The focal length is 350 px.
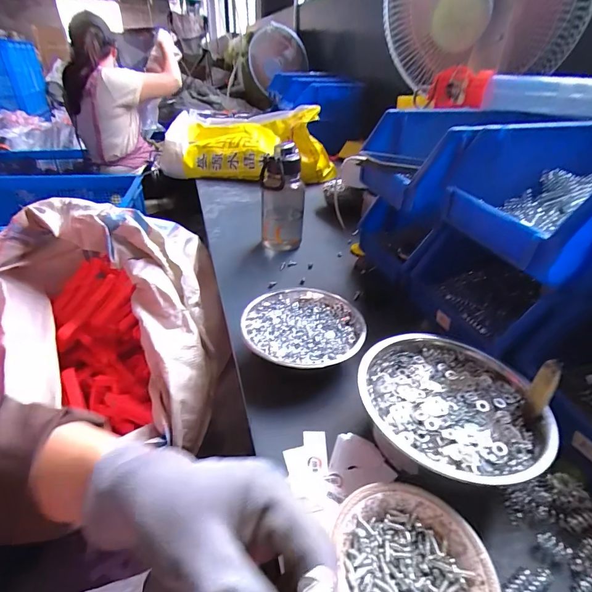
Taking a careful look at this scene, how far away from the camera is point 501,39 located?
0.902 meters

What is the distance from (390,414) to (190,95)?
2611mm

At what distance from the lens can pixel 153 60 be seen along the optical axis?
149.8 centimetres

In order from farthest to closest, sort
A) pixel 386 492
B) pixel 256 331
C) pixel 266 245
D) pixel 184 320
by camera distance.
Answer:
pixel 266 245 → pixel 184 320 → pixel 256 331 → pixel 386 492

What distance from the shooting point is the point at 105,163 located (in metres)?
1.559

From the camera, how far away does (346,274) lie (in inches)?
28.07

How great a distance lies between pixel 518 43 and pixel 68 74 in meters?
1.591

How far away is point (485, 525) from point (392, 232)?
21.43 inches

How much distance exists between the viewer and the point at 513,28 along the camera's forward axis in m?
0.923

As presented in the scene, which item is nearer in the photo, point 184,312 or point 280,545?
point 280,545

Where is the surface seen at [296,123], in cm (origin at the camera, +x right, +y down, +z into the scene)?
(0.1, -59.5, 120.6)

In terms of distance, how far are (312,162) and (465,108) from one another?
22.60 inches

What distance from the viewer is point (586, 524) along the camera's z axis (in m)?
0.320

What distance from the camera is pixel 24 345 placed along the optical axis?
609 millimetres

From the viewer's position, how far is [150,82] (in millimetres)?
1564

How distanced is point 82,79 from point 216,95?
4.000 ft

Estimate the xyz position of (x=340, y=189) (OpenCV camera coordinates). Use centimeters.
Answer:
(12.4, -29.6, 96.6)

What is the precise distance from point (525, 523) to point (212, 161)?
1.161 m

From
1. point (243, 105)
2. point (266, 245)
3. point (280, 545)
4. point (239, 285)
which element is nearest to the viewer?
point (280, 545)

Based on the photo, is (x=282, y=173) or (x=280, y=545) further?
(x=282, y=173)

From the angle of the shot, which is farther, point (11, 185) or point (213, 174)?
point (11, 185)

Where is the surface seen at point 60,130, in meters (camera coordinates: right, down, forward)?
(-1.248, -0.878, 1.854)

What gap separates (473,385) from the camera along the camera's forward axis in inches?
15.32
